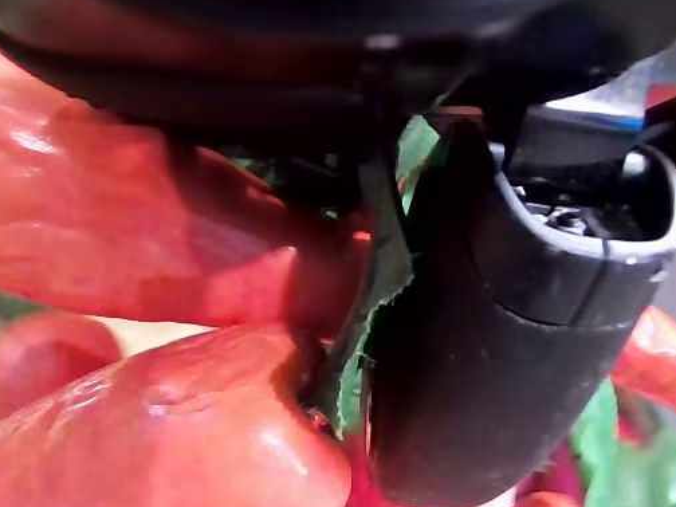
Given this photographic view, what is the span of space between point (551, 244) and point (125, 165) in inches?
2.40

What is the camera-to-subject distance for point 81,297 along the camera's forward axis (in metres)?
0.067

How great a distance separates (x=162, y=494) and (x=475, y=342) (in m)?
0.052

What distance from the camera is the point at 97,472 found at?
0.065m

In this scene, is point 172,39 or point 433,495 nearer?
point 172,39

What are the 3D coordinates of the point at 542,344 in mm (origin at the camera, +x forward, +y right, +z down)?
(51, 26, 12)

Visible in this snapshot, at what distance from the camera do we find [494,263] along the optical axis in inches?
1.93

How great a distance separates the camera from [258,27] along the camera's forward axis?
43 mm

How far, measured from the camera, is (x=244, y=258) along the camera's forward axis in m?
0.068

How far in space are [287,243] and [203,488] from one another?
4.1 cm

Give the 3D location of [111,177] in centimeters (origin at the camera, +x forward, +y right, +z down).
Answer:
(6.3, -3.5, -1.2)

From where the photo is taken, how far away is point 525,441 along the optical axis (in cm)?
6.1

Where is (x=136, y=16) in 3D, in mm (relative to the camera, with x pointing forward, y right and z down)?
(44, -21, -25)

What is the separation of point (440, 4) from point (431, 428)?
5.8cm

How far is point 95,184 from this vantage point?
0.063 meters

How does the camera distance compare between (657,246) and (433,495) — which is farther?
(433,495)

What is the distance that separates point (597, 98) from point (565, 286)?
0.078 ft

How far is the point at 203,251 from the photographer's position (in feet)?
0.220

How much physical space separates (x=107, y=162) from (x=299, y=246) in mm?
32

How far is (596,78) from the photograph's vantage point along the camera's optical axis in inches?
1.87
